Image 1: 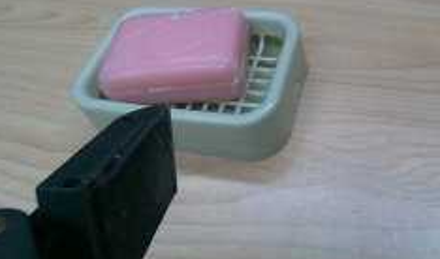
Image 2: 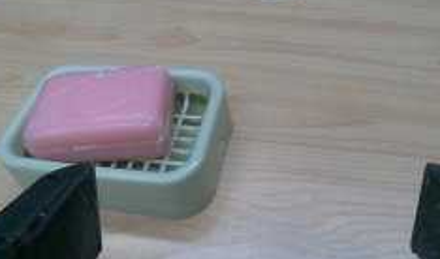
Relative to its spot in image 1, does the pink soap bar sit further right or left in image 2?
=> Left.
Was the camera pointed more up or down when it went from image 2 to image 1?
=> Down.
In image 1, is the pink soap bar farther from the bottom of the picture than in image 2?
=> Yes.
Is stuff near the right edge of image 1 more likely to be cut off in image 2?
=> No.
